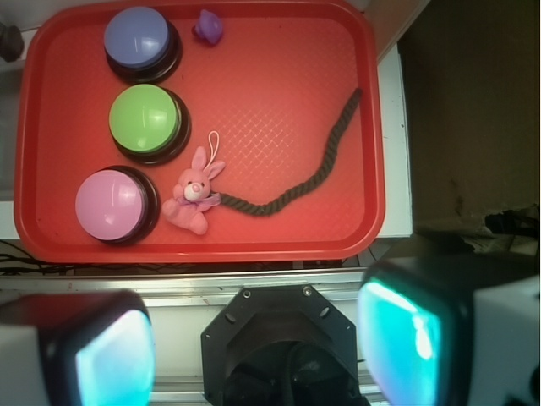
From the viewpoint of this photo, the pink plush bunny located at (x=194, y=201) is 28 cm away.
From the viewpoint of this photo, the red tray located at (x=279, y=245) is 31 cm away.
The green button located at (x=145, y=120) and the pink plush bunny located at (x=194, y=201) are 10 cm apart.
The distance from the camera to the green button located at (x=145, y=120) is 28 cm.
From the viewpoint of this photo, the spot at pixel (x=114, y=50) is 29 cm away.
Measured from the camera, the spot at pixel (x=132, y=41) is 29 cm away.
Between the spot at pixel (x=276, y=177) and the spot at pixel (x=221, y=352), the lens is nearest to the spot at pixel (x=221, y=352).
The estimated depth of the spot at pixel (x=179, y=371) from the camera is 29 cm.
